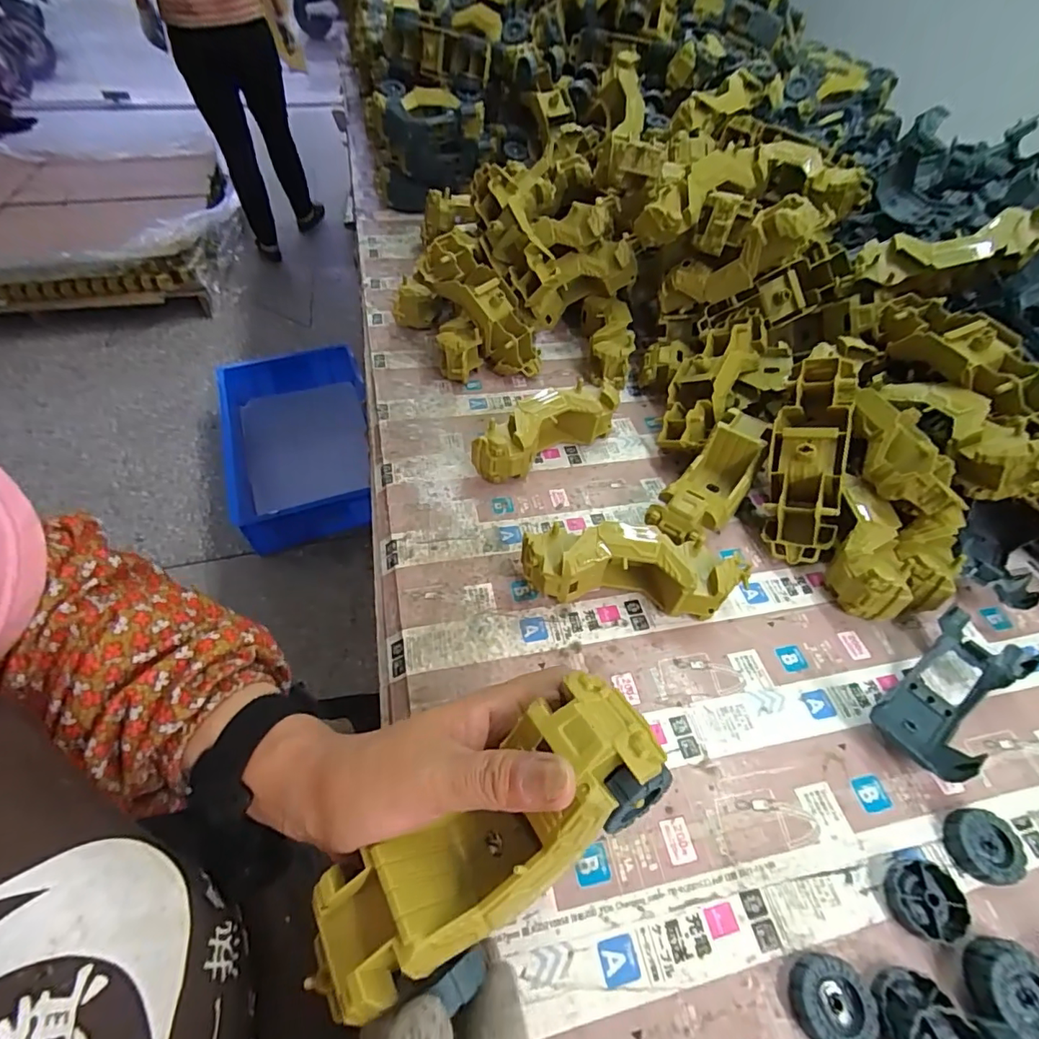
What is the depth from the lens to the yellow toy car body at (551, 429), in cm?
50.5
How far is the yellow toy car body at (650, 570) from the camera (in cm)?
40.0
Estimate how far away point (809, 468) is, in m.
0.41
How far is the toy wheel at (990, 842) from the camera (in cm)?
30.9
